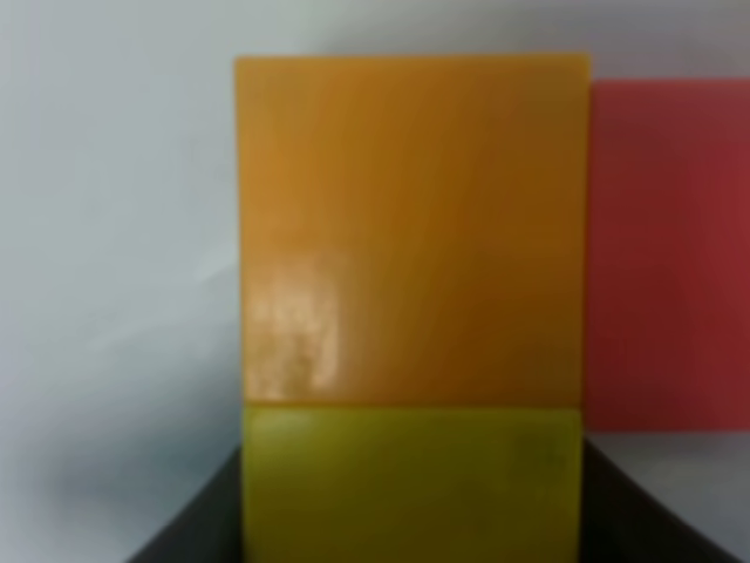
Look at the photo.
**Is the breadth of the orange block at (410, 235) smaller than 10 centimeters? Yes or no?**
Yes

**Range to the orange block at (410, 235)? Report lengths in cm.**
Approximately 9.3 centimeters

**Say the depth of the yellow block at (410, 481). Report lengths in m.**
Approximately 0.097 meters

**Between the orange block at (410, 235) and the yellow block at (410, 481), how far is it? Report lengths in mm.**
Approximately 34 millimeters

